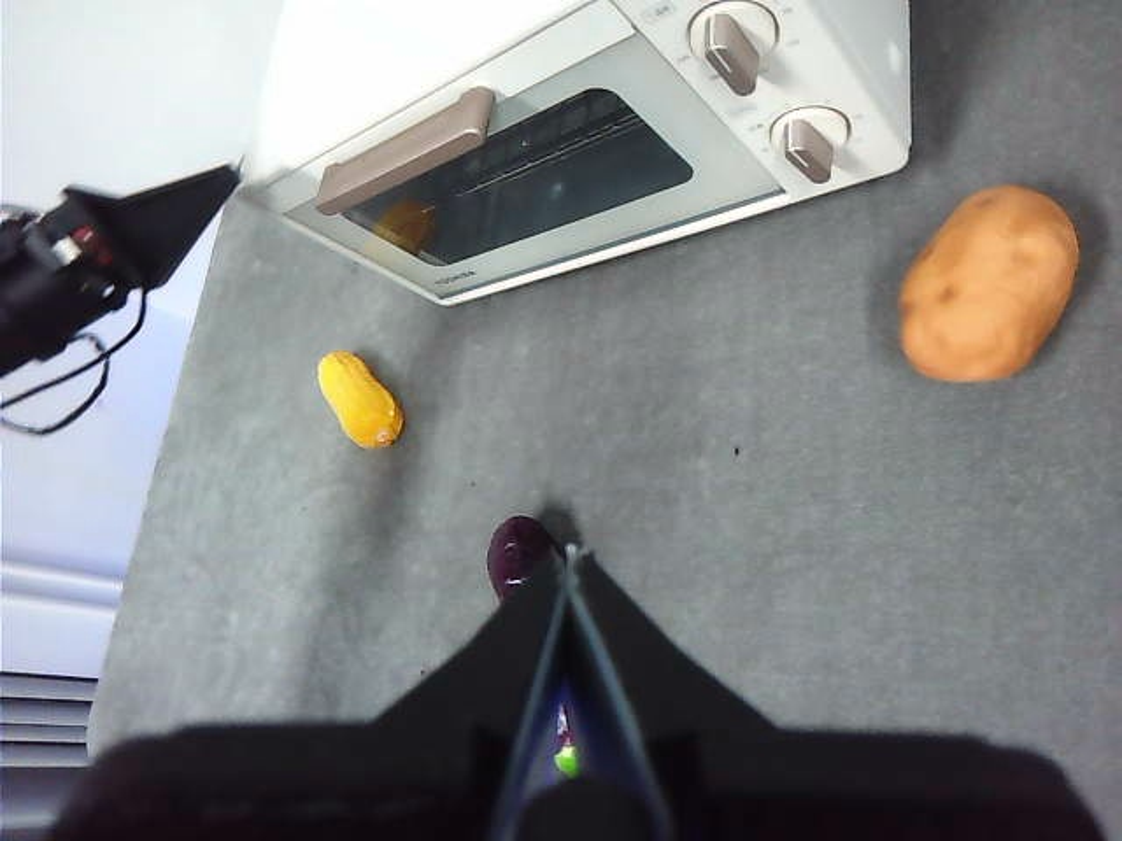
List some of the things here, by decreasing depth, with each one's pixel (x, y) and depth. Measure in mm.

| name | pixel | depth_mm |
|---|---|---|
| yellow squash | [367, 412] | 631 |
| white toaster oven | [453, 151] | 384 |
| brown potato | [979, 302] | 336 |

